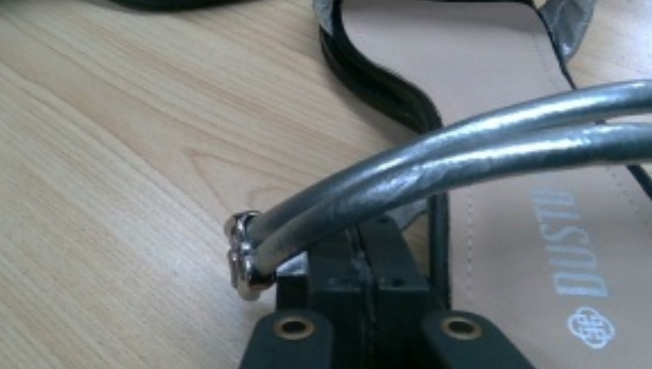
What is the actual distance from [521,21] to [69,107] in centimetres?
17.7

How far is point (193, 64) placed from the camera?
0.204 m

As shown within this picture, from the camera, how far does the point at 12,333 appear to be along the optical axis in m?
0.132

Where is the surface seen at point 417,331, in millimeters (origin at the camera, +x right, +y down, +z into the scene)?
(14, 22, 73)

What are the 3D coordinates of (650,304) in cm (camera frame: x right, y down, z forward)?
(6.0, 2.2, 9.2)

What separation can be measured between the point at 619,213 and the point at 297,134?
0.104 m

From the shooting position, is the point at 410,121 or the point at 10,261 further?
the point at 410,121

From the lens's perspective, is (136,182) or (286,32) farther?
(286,32)

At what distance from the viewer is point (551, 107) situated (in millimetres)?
79

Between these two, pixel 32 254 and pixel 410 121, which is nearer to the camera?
pixel 32 254

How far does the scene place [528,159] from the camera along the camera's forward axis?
7.4 cm

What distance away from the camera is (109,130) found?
0.595 ft

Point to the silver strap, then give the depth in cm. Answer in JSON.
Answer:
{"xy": [526, 136], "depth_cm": 7.5}

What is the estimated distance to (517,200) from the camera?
0.393ft

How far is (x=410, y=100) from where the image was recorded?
17.5 cm

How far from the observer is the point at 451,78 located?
173 millimetres

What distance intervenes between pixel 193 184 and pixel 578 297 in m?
0.119

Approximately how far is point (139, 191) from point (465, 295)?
11.5 cm
